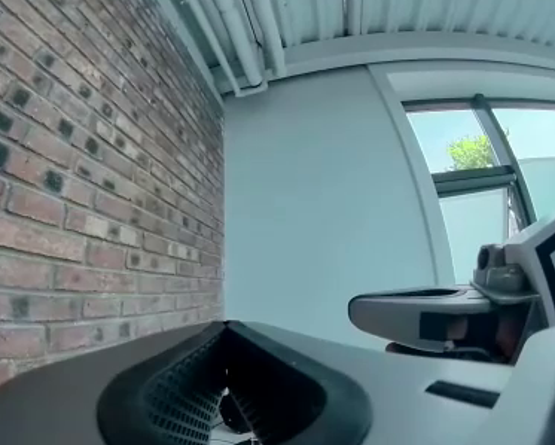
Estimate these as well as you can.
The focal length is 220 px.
Q1. Who's closer to the camera, the spot at <323, 70> or the spot at <85, 109>?
A1. the spot at <85, 109>

Q2. What distance is the spot at <316, 191> from the camera at?
A2. about 1.219 m

Q3. Range to the spot at <204, 228>?
A3. about 0.968 m

Q4. What depth does the camera see the spot at <234, 72> at?
A4. about 1.326 m

Q5. Am I right that the spot at <100, 130> is closer to the camera than the spot at <177, 267>, or not?
A5. yes

Q6. what is distance between the spot at <177, 267> and the spot at <204, 228>
A6. about 0.286 m

